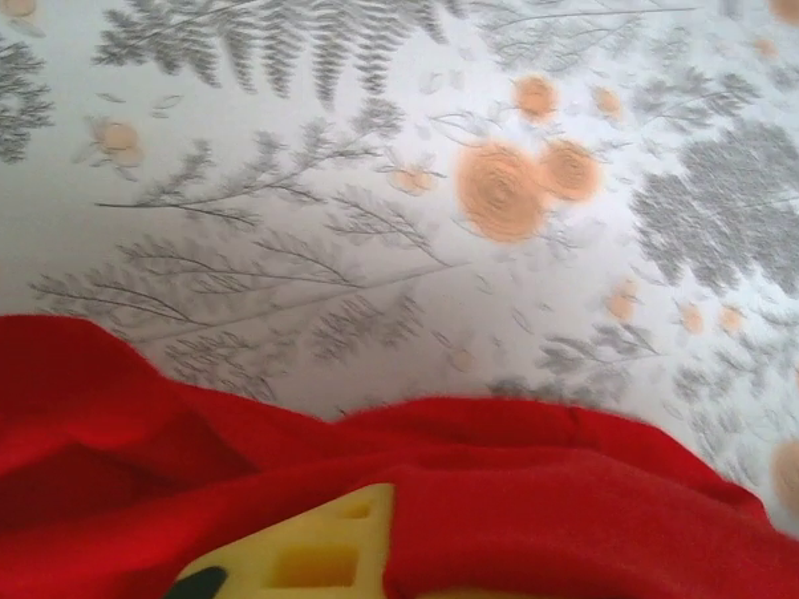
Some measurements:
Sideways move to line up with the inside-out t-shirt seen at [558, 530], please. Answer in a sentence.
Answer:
In the left-right direction, the inside-out t-shirt seen at [558, 530] is displaced from the claw by 21 mm to the right.
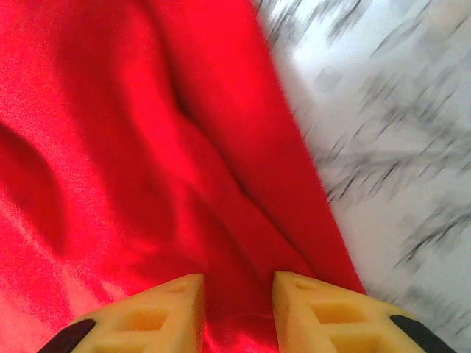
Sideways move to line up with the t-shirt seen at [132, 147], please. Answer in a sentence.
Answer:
In the left-right direction, the t-shirt seen at [132, 147] is displaced from the claw by 36 mm to the left.
